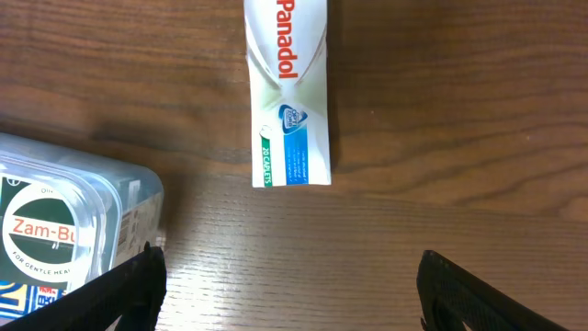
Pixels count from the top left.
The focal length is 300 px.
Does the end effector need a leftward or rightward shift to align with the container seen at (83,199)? left
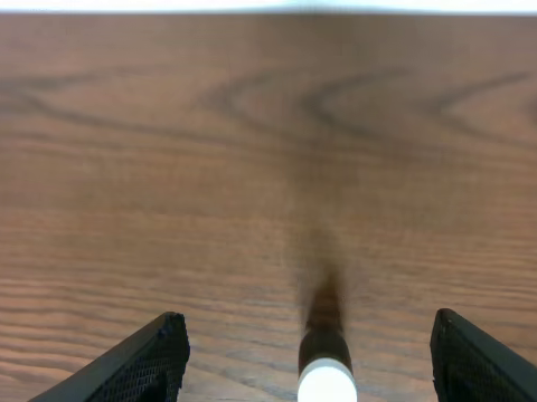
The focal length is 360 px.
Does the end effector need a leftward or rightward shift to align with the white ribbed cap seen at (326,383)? right
